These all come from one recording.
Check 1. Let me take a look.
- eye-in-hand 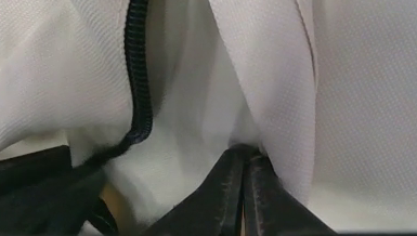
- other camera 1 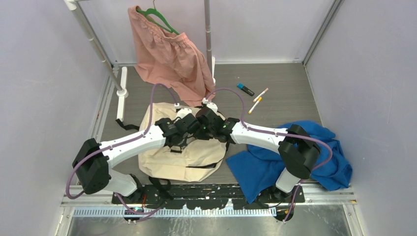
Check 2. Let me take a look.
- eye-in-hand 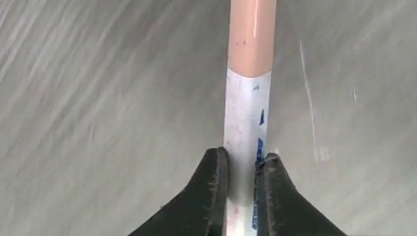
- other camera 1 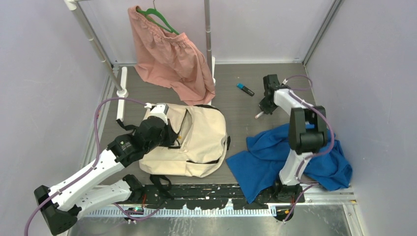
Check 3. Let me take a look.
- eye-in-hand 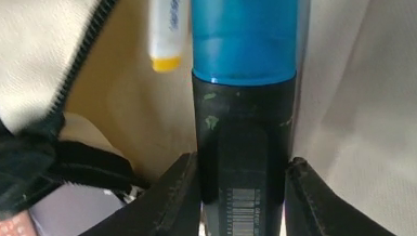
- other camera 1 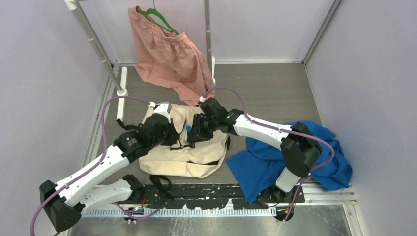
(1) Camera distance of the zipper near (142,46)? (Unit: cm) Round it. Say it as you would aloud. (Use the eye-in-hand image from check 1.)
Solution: fourteen centimetres
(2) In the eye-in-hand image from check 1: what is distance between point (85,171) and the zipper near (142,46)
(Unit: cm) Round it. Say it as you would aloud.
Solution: six centimetres
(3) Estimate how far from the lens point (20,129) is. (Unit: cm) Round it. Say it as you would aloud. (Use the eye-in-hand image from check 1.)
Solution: seventeen centimetres
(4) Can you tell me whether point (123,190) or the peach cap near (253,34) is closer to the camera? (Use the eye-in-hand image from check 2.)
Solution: the peach cap near (253,34)
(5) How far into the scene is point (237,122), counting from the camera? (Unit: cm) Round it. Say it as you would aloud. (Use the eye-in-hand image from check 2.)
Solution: thirteen centimetres
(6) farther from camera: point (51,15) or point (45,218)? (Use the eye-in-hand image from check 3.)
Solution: point (45,218)
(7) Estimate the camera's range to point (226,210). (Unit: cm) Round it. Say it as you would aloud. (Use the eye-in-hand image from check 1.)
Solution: ten centimetres
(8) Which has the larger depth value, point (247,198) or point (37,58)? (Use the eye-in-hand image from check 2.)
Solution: point (37,58)
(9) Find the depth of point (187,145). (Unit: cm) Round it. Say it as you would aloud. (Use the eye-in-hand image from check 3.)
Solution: seventeen centimetres
